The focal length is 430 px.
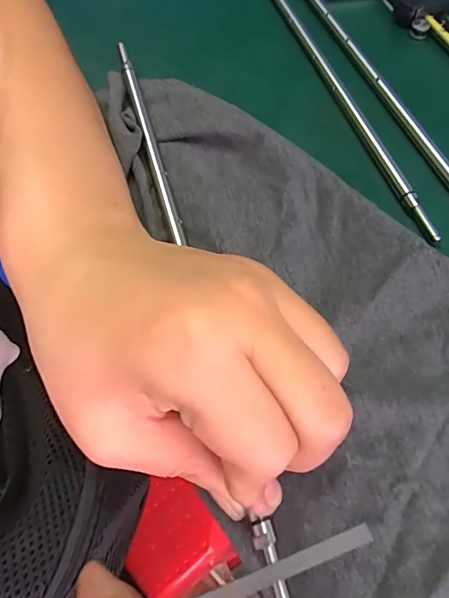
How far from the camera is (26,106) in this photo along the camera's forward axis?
17.9 cm

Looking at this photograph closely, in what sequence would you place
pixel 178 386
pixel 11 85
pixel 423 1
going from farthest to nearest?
pixel 423 1
pixel 11 85
pixel 178 386

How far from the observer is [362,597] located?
14.2 cm

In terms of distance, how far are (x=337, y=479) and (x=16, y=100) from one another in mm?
192

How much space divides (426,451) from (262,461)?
0.231 ft

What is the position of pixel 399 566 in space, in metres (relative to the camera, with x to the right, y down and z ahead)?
(0.056, 0.082, 0.143)

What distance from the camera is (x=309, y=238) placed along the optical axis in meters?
0.192

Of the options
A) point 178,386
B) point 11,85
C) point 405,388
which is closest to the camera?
point 178,386

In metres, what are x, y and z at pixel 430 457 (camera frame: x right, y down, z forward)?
(0.073, 0.055, 0.155)

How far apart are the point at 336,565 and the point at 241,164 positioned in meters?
0.167

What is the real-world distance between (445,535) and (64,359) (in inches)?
5.19

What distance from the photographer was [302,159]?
7.90 inches

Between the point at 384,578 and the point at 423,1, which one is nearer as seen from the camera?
the point at 384,578

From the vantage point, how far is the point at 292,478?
15.8 centimetres

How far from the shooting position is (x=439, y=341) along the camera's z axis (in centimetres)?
16.8

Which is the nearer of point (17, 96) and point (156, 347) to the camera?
point (156, 347)

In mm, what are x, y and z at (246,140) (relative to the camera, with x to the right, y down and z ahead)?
(11, -81, 210)

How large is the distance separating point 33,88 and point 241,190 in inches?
3.94

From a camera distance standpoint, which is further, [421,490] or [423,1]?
[423,1]

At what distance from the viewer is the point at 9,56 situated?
0.188 m

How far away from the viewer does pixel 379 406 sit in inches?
6.32

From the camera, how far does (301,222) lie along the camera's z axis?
19.4 centimetres
